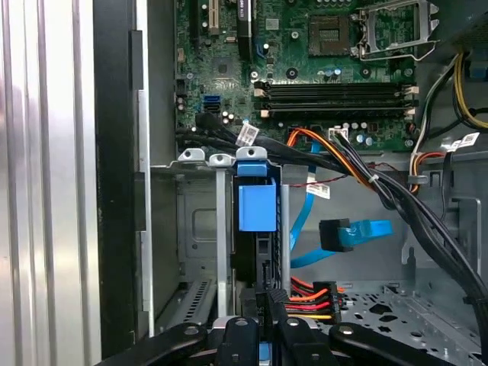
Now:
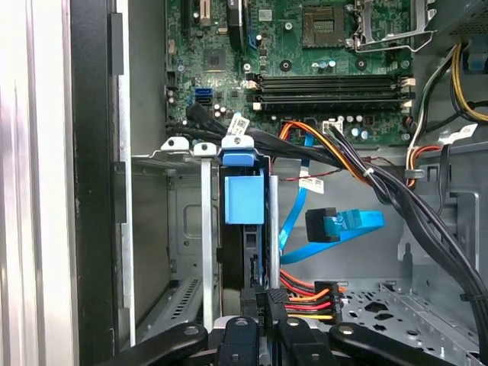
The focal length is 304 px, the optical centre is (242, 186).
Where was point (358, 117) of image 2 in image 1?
[363, 124]
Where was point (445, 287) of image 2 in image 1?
[448, 290]
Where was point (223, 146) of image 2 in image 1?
[238, 157]
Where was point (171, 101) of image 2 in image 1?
[180, 108]
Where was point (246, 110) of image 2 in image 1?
[253, 117]
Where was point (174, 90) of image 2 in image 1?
[183, 97]
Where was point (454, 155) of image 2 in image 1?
[456, 162]
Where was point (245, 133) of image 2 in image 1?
[255, 141]
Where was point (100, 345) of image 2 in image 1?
[121, 347]
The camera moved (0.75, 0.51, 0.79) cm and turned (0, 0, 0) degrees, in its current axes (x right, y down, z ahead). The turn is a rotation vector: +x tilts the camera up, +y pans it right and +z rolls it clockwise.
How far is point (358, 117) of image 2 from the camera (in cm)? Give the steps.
Same point in image 1: (363, 124)
Lens distortion: small
Without the rotation = (363, 124) rotated by (0, 0, 0) degrees = (363, 124)
Shift in y = 124 - 117 = 7 px, too small to triangulate
Depth ≈ 28.9 cm
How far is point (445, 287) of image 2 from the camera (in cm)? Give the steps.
Same point in image 1: (448, 290)
Lens distortion: small
Without the rotation = (448, 290) rotated by (0, 0, 0) degrees = (448, 290)
Shift in x = 448 - 445 = 3 px, too small to triangulate
Depth ≈ 25.6 cm
